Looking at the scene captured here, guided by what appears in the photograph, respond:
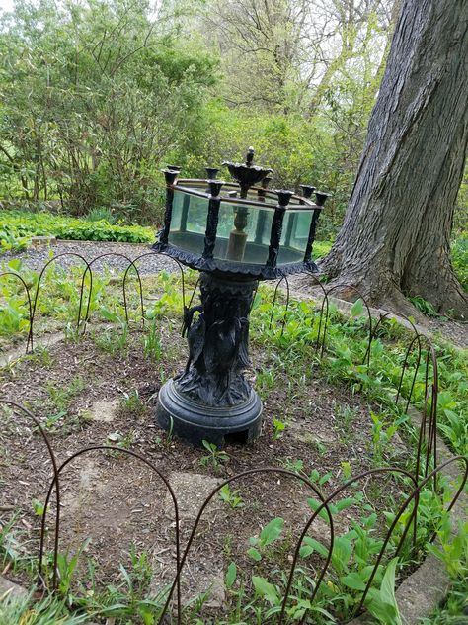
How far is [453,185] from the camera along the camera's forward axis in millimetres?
4715

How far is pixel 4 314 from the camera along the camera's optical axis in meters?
3.18

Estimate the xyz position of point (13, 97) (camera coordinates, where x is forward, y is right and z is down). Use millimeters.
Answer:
(8125, -3777, -3675)

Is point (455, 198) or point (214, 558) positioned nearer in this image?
point (214, 558)

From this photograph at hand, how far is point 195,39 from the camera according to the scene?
33.8 ft

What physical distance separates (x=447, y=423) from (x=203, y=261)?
6.09 feet

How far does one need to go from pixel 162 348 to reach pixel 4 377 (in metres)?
1.07

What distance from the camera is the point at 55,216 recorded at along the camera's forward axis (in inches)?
323

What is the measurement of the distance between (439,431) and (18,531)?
88.0 inches

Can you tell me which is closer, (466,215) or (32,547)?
(32,547)

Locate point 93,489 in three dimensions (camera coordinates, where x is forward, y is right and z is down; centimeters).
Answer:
(207, -61, 77)

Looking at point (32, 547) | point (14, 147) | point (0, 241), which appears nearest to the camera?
point (32, 547)

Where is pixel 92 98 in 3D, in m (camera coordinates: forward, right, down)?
(8.34, -2.49, -3.75)

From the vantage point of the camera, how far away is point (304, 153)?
9.62 metres

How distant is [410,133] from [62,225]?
4697 mm

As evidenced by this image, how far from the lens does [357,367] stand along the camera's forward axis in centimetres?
318

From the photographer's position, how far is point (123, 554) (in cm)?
177

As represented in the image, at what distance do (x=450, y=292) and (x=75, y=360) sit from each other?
13.0ft

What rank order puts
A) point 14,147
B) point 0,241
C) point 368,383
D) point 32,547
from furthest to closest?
1. point 14,147
2. point 0,241
3. point 368,383
4. point 32,547

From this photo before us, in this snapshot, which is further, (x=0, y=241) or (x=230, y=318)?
(x=0, y=241)

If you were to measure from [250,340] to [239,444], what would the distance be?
4.12 feet

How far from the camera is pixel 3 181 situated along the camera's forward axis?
8.10m

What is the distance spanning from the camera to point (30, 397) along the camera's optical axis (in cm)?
261
